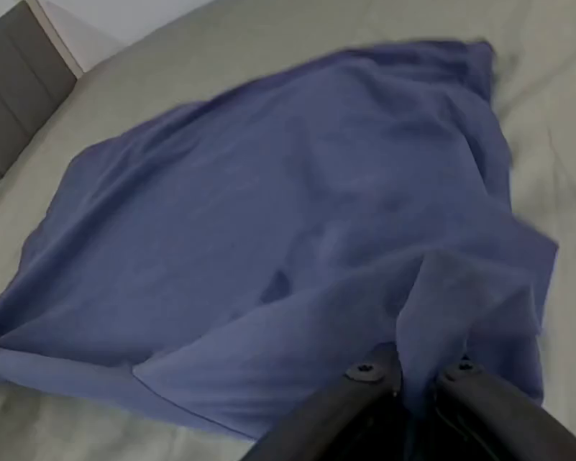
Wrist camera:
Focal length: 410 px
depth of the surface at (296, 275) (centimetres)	25.7
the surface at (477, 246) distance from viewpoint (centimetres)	20.3
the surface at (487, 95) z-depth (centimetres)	28.1
